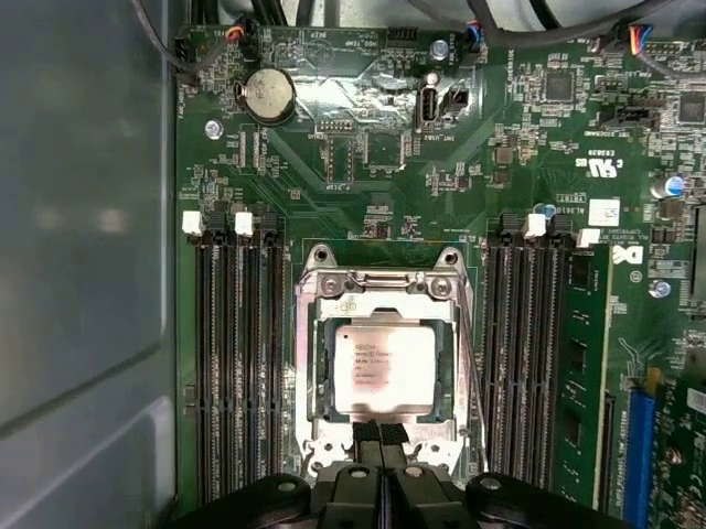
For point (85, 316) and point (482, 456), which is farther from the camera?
Point (482, 456) is the farther one.
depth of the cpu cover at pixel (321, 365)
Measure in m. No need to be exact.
Somewhere near 0.19 meters.
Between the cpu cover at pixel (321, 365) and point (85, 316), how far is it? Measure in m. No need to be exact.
Best guess: 0.09 meters.
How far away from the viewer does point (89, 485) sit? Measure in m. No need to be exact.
Approximately 0.14 meters.
